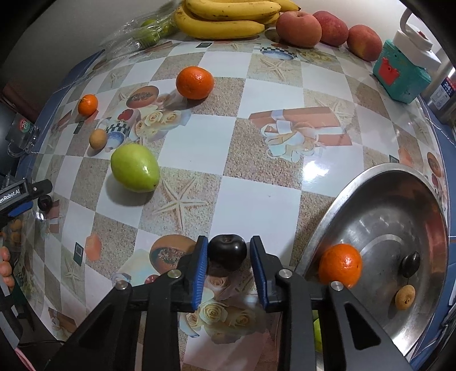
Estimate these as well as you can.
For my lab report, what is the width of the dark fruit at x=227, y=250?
Maybe 0.026 m.
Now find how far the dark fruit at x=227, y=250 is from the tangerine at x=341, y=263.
The distance is about 0.078 m.
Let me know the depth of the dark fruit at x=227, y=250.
I'd estimate 0.109 m.
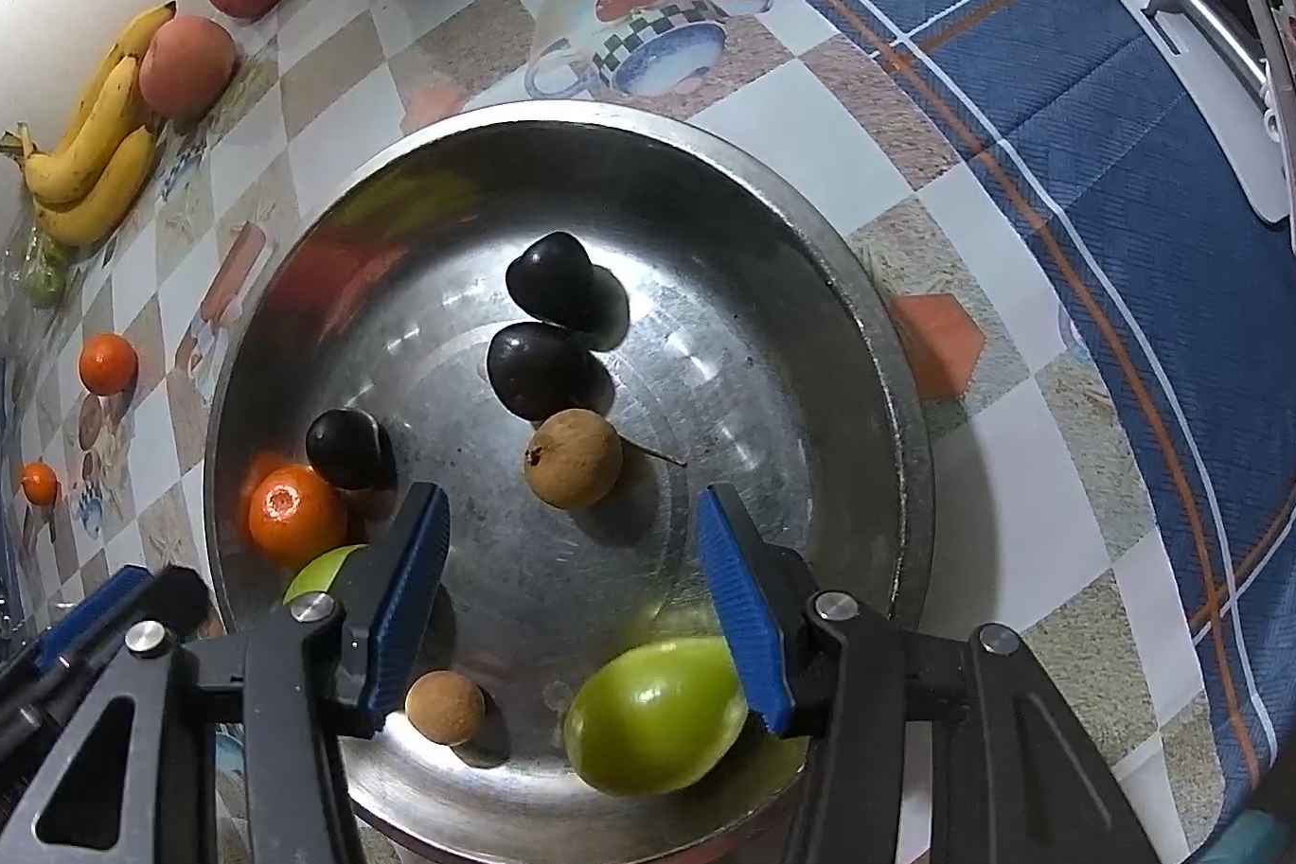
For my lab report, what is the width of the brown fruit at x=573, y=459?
Maybe 0.024 m.
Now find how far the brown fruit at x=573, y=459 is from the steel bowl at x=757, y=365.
The distance is about 0.056 m.
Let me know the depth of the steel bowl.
I'd estimate 0.151 m.
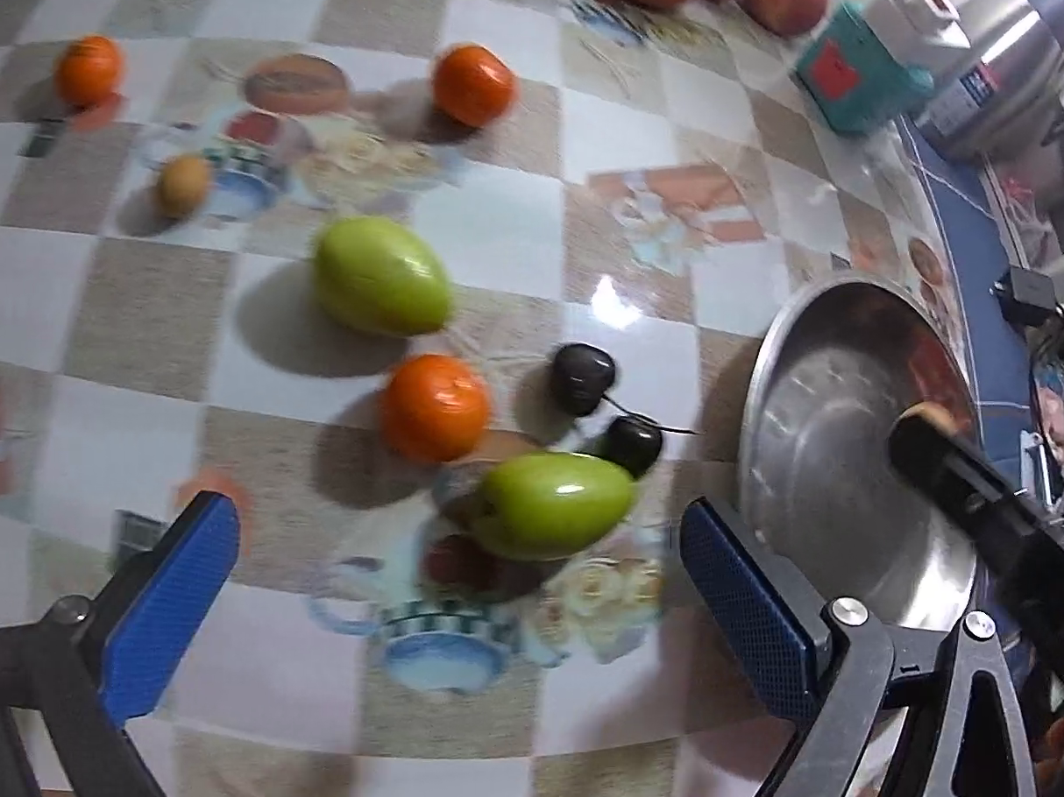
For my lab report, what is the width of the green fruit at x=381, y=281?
Maybe 0.044 m.
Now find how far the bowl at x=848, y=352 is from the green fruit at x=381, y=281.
The distance is about 0.254 m.
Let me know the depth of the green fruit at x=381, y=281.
I'd estimate 0.173 m.
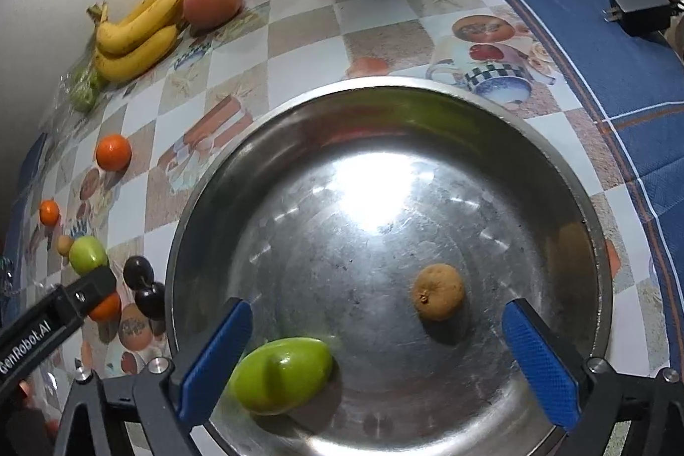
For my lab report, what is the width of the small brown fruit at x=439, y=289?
Maybe 0.025 m.
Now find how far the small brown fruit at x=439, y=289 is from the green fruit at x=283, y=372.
The distance is about 0.083 m.
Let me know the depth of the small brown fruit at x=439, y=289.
I'd estimate 0.131 m.
